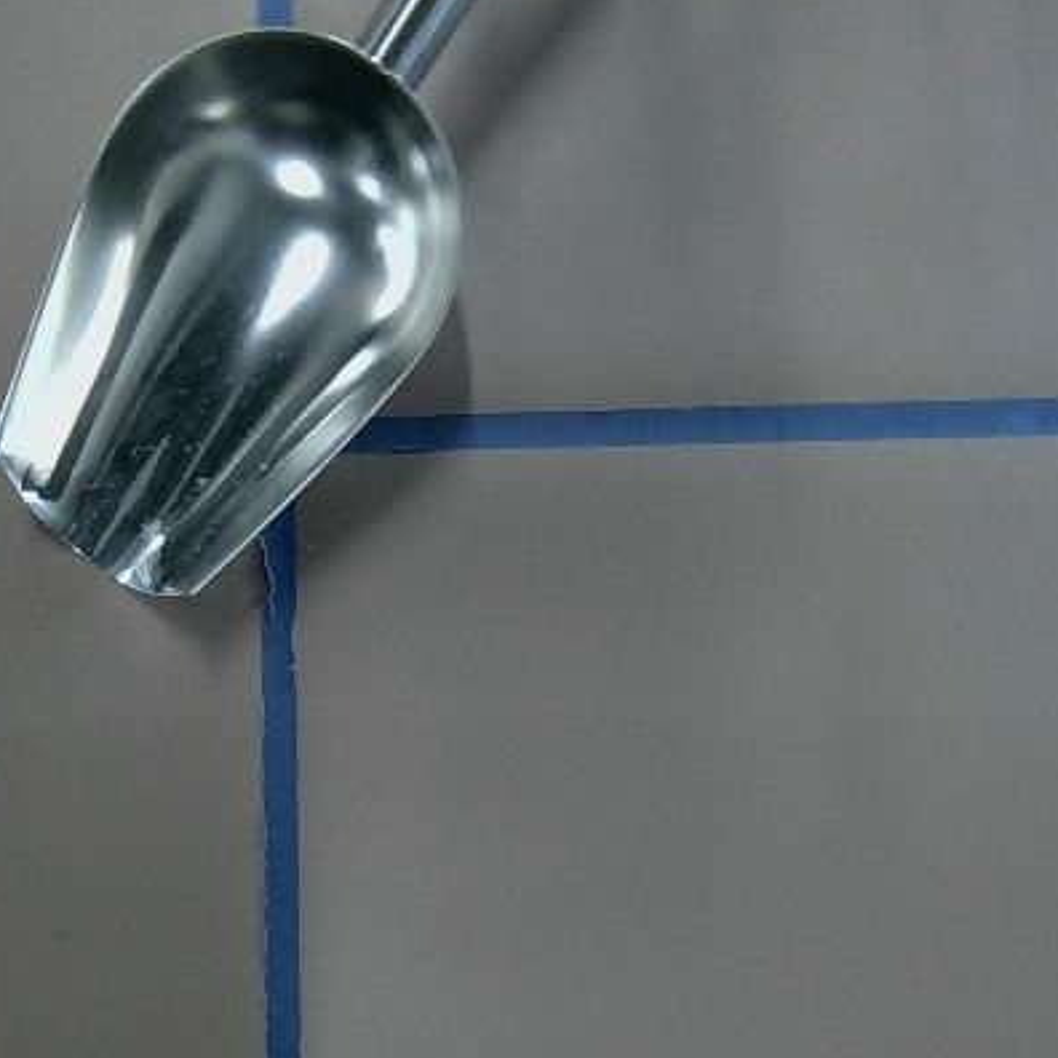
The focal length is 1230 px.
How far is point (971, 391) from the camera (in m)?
0.332
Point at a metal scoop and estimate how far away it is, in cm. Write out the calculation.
Position in the image: (252, 276)
Edges: (121, 580), (353, 48)
Apparent size = √((353 − 121)² + (580 − 48)²) = 580 px
Actual size ≈ 14.8 cm
Depth = focal length × actual size ÷ apparent size = 1230 × 14.8 ÷ 580 = 31.4 cm
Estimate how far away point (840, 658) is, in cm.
33.3
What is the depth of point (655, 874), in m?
0.335
